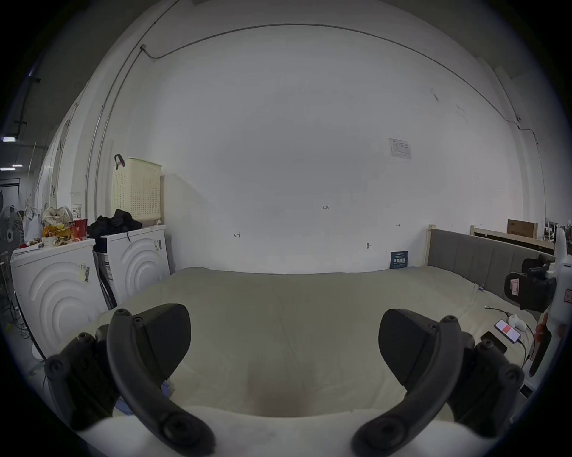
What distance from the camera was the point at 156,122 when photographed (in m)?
1.140

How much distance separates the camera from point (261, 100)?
1093 millimetres

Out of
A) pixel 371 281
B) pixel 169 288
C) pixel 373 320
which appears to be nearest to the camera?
pixel 373 320

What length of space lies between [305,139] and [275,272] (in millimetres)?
1011

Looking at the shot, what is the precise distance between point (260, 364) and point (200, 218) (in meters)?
1.133

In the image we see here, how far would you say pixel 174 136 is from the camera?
1152 millimetres

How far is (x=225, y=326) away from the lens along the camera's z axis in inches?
21.69

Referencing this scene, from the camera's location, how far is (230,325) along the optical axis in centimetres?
55.7

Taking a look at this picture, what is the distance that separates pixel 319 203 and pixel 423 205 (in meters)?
0.936

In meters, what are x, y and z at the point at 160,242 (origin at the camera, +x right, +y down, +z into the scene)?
(-0.955, 0.098, 1.055)

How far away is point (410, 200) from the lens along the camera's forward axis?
1125 mm

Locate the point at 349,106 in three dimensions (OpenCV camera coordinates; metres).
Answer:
(0.509, -0.983, 1.063)

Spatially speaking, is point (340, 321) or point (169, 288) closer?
point (340, 321)

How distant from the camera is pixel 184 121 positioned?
1.135 metres

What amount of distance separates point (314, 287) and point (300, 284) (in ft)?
0.286

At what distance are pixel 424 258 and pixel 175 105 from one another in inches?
107.00

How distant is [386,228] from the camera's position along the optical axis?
116.2 cm

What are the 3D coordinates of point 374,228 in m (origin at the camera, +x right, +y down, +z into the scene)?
(0.668, -0.009, 1.165)

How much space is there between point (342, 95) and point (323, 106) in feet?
0.702

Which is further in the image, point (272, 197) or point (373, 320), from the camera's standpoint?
point (272, 197)

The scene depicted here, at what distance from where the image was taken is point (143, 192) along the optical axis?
0.920 m

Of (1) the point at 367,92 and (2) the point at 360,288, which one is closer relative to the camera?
(2) the point at 360,288

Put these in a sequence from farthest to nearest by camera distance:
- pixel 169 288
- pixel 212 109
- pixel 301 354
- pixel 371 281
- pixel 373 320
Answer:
pixel 212 109
pixel 371 281
pixel 169 288
pixel 373 320
pixel 301 354
